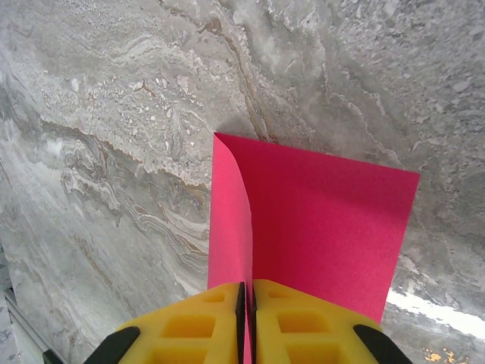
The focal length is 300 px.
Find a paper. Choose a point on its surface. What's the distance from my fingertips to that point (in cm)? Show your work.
Where the fingertips would meet: at (246, 294), depth ≈ 9.3 cm
Paper: at (308, 221), depth ≈ 12.8 cm
Ahead = object depth - fingertip depth = 12.8 - 9.3 = 3.5 cm
Right of the fingertips ≈ 2.7 cm
Down from the fingertips ≈ -1.8 cm
Straight-line distance = √(ahead² + right² + down²) = √(3.5² + 2.7² + (-1.8)²) = 4.8 cm
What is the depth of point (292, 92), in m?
0.123
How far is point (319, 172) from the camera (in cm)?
12.1
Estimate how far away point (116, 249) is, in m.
0.250
